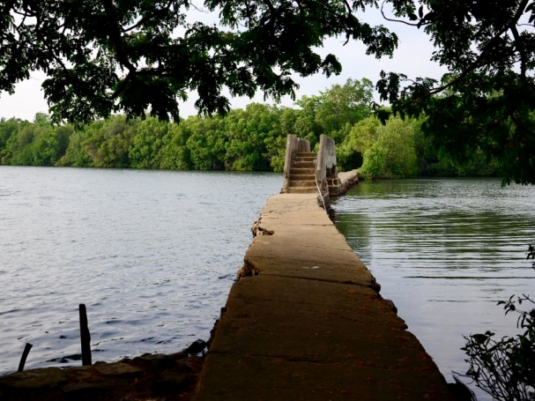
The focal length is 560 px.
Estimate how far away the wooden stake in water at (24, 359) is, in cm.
527.0
